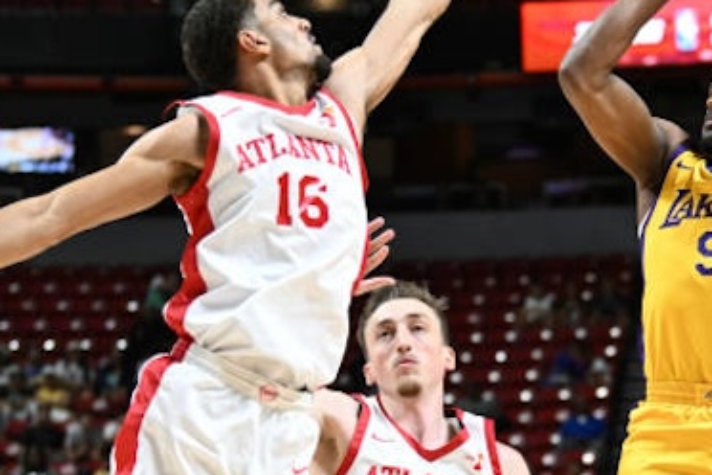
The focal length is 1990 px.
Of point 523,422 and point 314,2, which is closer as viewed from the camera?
point 523,422

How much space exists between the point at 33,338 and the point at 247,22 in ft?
52.6

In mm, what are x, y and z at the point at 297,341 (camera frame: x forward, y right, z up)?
(4681, -137, -244)

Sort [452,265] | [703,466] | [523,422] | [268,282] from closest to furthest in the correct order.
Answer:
[268,282]
[703,466]
[523,422]
[452,265]

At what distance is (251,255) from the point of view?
4.70 metres

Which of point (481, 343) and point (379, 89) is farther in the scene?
point (481, 343)

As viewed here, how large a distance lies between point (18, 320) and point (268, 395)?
16.5 meters

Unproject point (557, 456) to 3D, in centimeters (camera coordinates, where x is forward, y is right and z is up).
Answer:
(1814, 184, -199)

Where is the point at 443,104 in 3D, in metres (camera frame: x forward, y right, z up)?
(25.01, 1.10, 1.67)

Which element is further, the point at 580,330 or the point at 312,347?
the point at 580,330

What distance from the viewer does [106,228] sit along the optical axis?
2325 cm

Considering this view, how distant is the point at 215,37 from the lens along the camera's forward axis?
4.88 m

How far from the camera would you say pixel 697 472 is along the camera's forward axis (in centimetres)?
553

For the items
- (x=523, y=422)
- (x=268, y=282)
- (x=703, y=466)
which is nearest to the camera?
(x=268, y=282)

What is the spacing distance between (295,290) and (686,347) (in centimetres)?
147

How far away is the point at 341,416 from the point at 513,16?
53.0 feet

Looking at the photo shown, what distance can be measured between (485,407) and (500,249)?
557 centimetres

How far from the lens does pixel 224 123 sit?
4722 mm

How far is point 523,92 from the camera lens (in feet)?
82.0

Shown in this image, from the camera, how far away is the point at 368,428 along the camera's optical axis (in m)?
6.19

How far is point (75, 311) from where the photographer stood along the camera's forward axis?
21.1 m

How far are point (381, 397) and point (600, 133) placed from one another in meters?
1.12

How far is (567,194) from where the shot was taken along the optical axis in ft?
77.8
